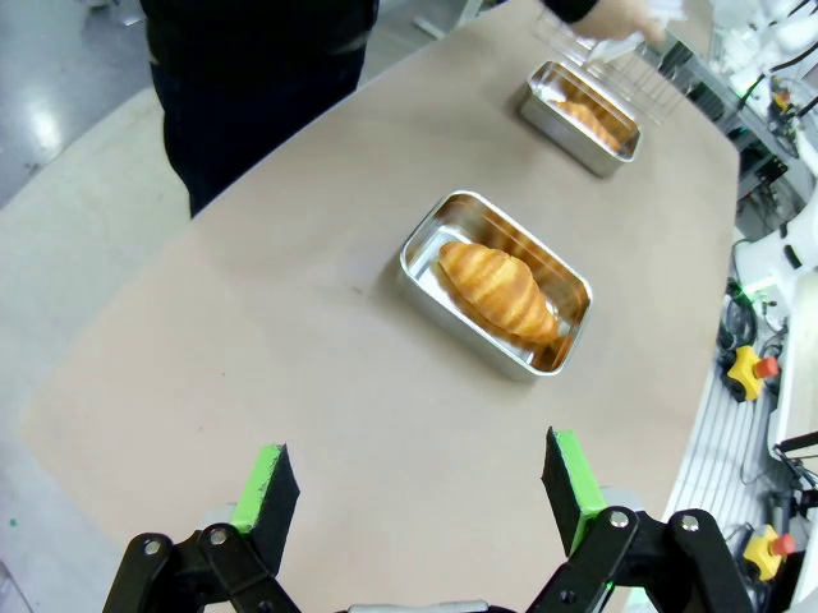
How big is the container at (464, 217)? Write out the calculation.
Actual size ≈ 19.1 cm
Opposite edges: (419, 226), (572, 349)
Size in pixels = √((572 - 419)² + (349 - 226)²) = 196 px
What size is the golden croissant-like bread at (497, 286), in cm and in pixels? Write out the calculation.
Actual size ≈ 11.8 cm
Opposite edges: (469, 244), (535, 343)
Size in pixels = √((535 - 469)² + (343 - 244)²) = 119 px
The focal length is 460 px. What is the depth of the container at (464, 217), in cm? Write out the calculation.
Depth = focal length × actual size / size in pixels = 460 × 19.1 / 196 = 44.8 cm
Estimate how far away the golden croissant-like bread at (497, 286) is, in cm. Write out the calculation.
Depth = focal length × actual size / size in pixels = 460 × 11.8 / 119 = 45.6 cm
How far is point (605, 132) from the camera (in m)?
0.606
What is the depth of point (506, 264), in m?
0.445
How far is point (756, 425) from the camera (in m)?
0.727
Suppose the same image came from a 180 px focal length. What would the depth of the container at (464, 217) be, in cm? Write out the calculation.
Depth = focal length × actual size / size in pixels = 180 × 19.1 / 196 = 17.5 cm
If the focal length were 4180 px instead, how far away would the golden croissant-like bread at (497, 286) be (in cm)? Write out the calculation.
Depth = focal length × actual size / size in pixels = 4180 × 11.8 / 119 = 414.5 cm
